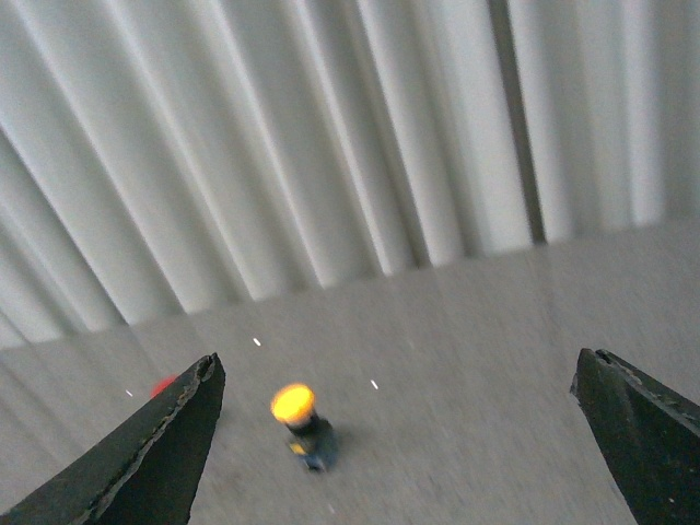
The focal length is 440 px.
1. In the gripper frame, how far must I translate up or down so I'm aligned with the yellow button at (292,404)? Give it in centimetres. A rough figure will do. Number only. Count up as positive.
-22
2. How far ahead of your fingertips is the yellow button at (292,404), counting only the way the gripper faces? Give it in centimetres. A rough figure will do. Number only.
19
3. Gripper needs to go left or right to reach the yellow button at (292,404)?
left
